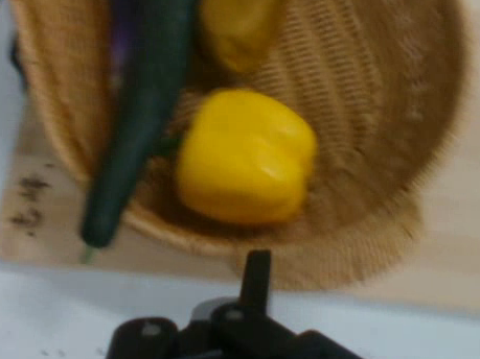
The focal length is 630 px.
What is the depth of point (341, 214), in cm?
39.6
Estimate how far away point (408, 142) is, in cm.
40.6
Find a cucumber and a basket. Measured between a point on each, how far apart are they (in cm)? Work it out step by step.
Cucumber: at (158, 66), depth ≈ 37.5 cm
Basket: at (367, 61), depth ≈ 44.5 cm
Offset across the image ≈ 13.2 cm
Depth offset = 44.5 − 37.5 = 7.0 cm
Distance = √(offset across the image² + depth offset²) = √(13.2² + 7.0²) = 14.9 cm
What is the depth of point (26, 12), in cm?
38.6
